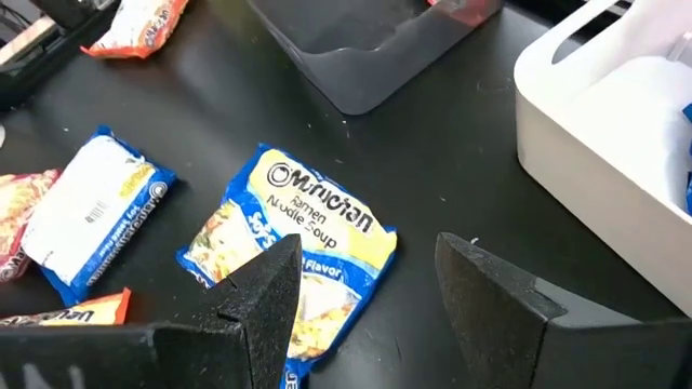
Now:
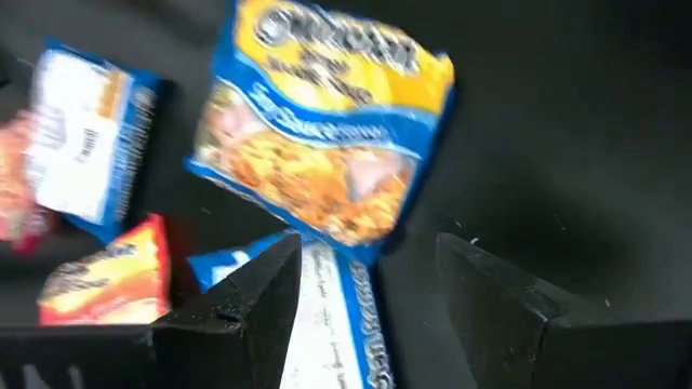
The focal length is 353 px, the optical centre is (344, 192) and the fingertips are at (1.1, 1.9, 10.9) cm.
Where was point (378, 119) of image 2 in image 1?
[337, 262]
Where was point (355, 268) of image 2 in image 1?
[289, 379]
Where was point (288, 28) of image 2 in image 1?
[291, 180]
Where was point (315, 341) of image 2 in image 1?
out of view
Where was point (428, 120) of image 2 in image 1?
[372, 272]
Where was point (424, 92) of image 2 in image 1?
[373, 251]
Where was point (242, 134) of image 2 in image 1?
[232, 244]
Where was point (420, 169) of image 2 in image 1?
[358, 307]
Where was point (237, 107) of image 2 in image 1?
[235, 223]
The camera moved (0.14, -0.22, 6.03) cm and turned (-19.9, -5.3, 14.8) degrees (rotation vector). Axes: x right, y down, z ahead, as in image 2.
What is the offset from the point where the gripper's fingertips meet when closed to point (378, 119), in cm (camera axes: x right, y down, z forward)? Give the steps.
Same point in image 1: (337, 262)
Lens distortion: small
Without the rotation = (337, 262) rotated by (19.9, 5.3, -14.8) degrees = (372, 135)
Disparity in y = 135 − 119 = 16 px
Pixels from centre = 135 − 192 = -57 px
Depth = (focal length × move down − pixels from centre × move ahead) / disparity = (353 × (-0.22) − (-57) × 6.03) / 16 = (-77.66 − (-343.71)) / 16 = 266.05 / 16 = 16.6 cm
Right of the camera = (x − centre x) × depth / focal length = (378 − 344) × 16.6 / 353 = 1.6 cm
Down from the camera = (y − centre y) × depth / focal length = (119 − 192) × 16.6 / 353 = -3.4 cm
Offset = (right, down, depth) − fingertips = (1.6, -3.4, 16.6) − (1.1, 1.9, 10.9) = (0.5, -5.3, 5.7) cm
Would closing now pinch that exact spot? no
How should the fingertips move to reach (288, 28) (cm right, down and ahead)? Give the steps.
Same point in image 1: (291, 180)
Lens distortion: small
Without the rotation = (291, 180) rotated by (19.9, 5.3, -14.8) degrees = (304, 64)
Disparity in y = 64 − 28 = 36 px
Pixels from centre = 64 − 192 = -128 px
Depth = (focal length × move down − pixels from centre × move ahead) / disparity = (353 × (-0.22) − (-128) × 6.03) / 36 = (-77.66 − (-771.84)) / 36 = 694.18 / 36 = 19.3 cm
Right of the camera = (x − centre x) × depth / focal length = (288 − 344) × 19.3 / 353 = -3.1 cm
Down from the camera = (y − centre y) × depth / focal length = (28 − 192) × 19.3 / 353 = -9.0 cm
Offset = (right, down, depth) − fingertips = (-3.1, -9.0, 19.3) − (1.1, 1.9, 10.9) = (-4.2, -10.9, 8.4) cm
Would closing now pinch that exact spot? no
